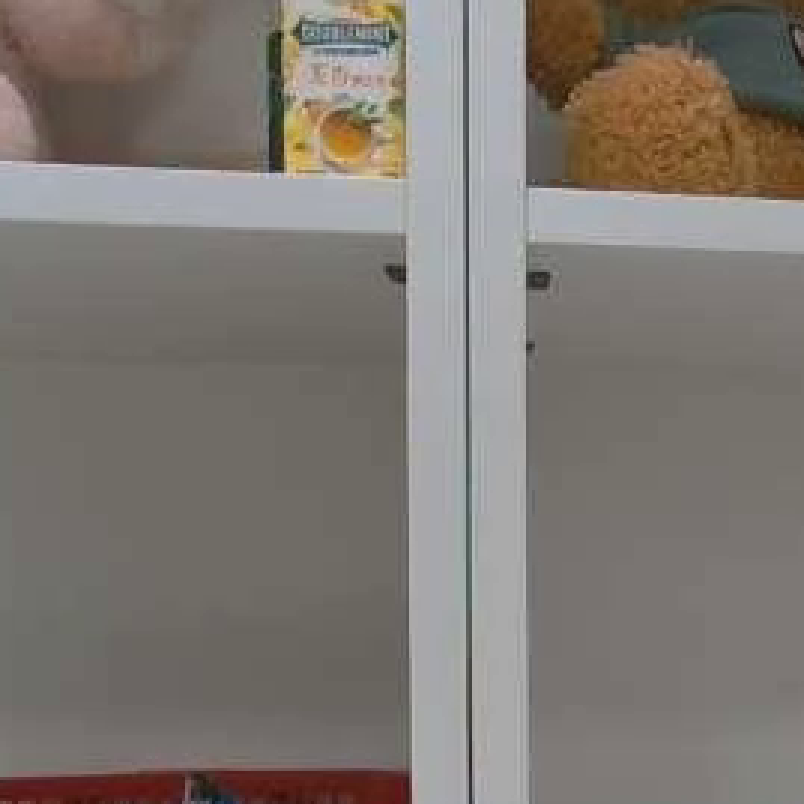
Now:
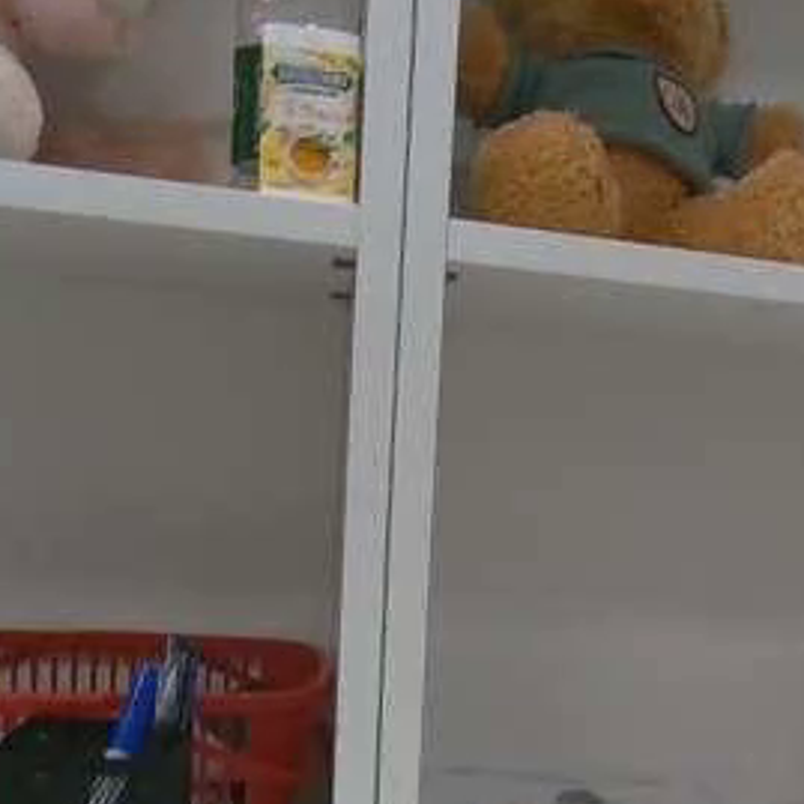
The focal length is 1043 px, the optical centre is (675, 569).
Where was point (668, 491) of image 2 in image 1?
out of view
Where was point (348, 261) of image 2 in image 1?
[402, 265]
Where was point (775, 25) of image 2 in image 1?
out of view
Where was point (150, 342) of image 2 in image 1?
[205, 417]
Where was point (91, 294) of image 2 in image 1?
[135, 366]
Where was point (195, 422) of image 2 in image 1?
[260, 508]
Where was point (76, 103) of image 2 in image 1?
[107, 145]
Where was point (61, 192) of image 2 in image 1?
[22, 196]
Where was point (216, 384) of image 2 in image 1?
[282, 460]
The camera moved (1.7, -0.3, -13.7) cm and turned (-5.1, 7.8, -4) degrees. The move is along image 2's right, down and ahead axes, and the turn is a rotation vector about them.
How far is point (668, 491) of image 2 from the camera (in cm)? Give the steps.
In image 1: out of view, so can't triangulate
Depth ~ 69.9 cm
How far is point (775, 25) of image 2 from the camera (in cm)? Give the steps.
In image 1: out of view, so can't triangulate
Depth ~ 67.4 cm
